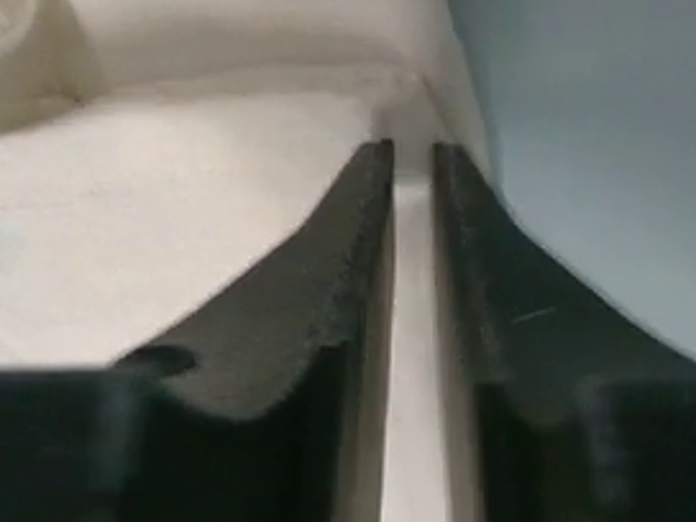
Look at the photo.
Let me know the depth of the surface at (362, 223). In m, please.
It's roughly 0.110 m from the lens.

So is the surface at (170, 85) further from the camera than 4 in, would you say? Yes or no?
yes

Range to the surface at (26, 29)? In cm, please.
Roughly 18.3 cm.

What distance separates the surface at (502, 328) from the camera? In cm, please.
Approximately 7.8 cm.

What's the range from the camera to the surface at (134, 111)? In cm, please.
17.8 cm.

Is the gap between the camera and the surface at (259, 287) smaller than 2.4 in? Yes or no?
no

